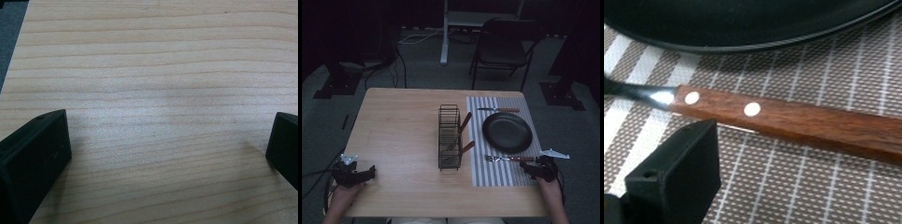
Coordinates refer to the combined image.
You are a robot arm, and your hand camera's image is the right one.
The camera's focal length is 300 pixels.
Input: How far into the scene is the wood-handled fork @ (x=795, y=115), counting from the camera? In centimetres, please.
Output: 11.0cm
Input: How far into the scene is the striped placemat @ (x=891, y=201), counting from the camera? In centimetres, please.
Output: 9.5cm
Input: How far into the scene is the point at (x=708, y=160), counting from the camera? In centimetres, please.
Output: 8.7cm
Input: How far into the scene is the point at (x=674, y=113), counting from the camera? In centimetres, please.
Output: 14.0cm
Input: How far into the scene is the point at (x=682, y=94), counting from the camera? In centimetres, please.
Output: 13.3cm
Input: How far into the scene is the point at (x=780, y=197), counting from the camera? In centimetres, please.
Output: 10.7cm
